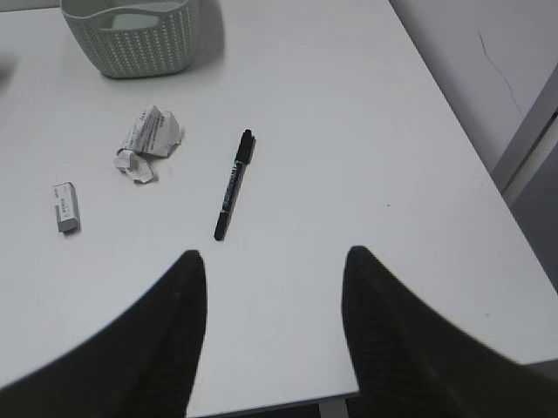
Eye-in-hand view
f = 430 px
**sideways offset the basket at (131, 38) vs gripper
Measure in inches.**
Looks like 6.0 inches to the left.

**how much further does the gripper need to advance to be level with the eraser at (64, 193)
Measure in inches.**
About 10.8 inches along the axis.

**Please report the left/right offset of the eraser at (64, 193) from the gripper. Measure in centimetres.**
19.4 centimetres to the left or so.

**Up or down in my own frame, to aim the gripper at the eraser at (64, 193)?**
It's down in the gripper's frame.

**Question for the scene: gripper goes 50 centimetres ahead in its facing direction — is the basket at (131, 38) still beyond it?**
no

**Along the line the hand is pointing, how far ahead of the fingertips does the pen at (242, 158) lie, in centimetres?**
30.9 centimetres from the fingertips.

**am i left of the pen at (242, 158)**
no

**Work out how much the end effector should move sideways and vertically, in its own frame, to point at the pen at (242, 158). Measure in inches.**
You'd move 1.1 inches to the left and 2.9 inches down.

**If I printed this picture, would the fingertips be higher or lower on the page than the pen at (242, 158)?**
In the picture, the fingertips appear lower than the pen at (242, 158).

